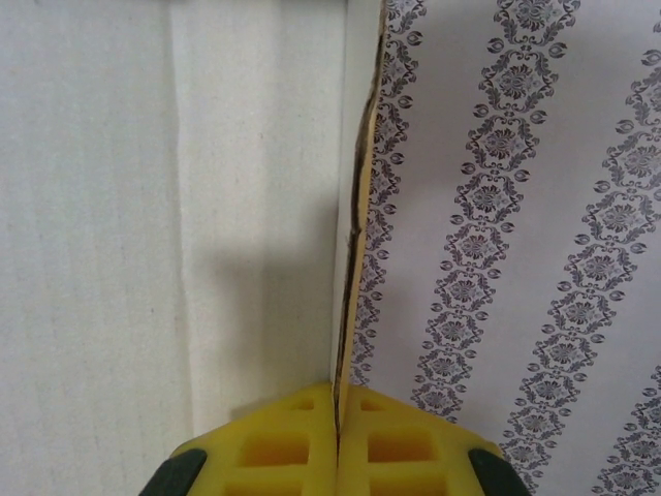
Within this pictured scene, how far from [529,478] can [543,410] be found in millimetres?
131

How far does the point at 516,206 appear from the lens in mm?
441

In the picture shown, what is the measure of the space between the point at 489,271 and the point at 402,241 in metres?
0.11

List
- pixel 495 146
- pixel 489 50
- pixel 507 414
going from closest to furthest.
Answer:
pixel 489 50, pixel 495 146, pixel 507 414

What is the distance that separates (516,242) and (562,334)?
5.33 inches

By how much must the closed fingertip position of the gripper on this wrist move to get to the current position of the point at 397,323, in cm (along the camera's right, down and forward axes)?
(8.7, 5.9, 44.4)

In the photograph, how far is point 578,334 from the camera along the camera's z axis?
0.48 metres

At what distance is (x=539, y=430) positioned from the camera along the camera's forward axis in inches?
21.73

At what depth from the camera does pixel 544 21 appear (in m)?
0.37

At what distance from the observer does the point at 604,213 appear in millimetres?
422

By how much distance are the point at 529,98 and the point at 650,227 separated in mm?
187

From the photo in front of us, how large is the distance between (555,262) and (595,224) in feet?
0.19

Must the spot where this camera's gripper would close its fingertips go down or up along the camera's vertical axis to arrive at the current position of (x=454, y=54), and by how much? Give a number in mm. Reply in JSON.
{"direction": "up", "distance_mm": 229}

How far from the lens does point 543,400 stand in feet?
1.75

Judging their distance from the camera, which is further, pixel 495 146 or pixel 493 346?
pixel 493 346

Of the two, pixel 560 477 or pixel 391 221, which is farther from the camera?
pixel 560 477

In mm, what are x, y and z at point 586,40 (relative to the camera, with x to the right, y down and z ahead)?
(232, -192, 365)

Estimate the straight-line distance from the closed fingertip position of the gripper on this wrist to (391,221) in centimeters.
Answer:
40.0

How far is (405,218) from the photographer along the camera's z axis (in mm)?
475

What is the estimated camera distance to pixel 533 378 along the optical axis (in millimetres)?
522

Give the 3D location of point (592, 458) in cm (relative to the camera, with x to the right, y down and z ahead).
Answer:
(35.8, 28.1, 54.9)

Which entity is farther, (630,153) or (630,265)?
(630,265)

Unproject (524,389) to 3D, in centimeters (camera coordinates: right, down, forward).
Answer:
(25.5, 18.0, 53.2)

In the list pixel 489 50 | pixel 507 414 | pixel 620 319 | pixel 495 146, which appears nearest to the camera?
pixel 489 50

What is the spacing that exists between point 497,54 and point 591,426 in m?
0.48

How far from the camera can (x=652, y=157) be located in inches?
15.40
